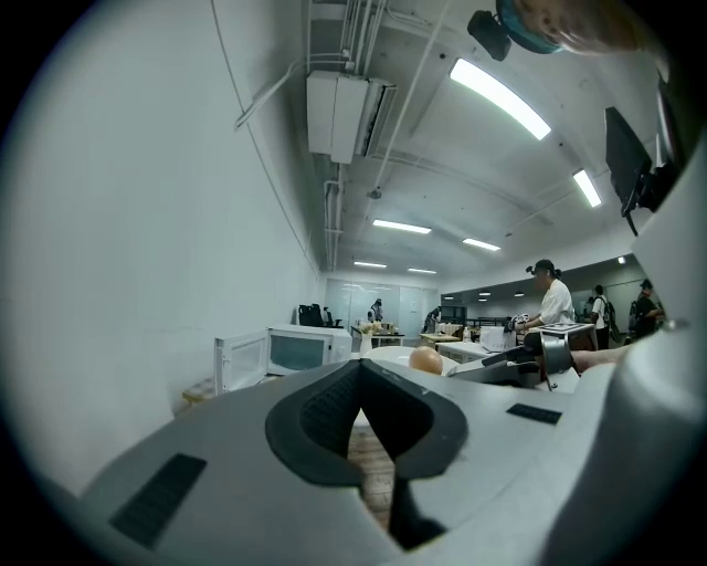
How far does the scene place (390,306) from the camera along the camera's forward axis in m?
5.72

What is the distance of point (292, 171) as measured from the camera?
166.9 centimetres

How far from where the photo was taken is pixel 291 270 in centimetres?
222.5

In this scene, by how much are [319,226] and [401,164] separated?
2.58 meters

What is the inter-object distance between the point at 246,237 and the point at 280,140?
96.4cm

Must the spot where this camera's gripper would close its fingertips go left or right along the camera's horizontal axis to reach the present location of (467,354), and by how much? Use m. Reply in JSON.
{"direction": "right", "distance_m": 1.172}

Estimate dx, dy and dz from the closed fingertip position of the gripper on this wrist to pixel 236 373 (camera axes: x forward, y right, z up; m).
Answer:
(0.380, -0.444, -0.286)

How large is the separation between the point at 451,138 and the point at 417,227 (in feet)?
5.36

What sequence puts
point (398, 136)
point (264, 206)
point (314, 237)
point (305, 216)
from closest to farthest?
point (264, 206) < point (398, 136) < point (305, 216) < point (314, 237)

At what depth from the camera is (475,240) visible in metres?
3.25

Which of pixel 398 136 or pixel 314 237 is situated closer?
pixel 398 136

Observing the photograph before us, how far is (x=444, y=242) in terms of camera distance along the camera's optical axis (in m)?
4.92

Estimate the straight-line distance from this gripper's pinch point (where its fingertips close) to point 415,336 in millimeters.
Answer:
6195

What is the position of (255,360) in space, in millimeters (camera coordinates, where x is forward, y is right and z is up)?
(640, -449, -360)

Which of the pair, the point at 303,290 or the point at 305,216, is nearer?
the point at 305,216

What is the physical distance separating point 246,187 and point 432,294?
6.20 m

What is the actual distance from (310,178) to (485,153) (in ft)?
8.93

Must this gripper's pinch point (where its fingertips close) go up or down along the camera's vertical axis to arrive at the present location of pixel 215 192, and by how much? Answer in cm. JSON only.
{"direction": "up", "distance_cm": 47.9}

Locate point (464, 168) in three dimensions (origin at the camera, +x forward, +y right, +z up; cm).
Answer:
(205.2, 170.6, 176.8)

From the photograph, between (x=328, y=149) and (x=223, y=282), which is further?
(x=328, y=149)

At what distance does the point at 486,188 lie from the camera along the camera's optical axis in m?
2.19

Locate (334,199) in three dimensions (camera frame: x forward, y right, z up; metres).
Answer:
(2.338, -0.325, 1.219)

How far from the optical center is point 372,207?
12.262 feet

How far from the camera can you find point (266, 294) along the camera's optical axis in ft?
4.80

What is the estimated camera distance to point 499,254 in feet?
15.21

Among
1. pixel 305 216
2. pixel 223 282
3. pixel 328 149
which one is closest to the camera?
pixel 223 282

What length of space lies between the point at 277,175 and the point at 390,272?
5056mm
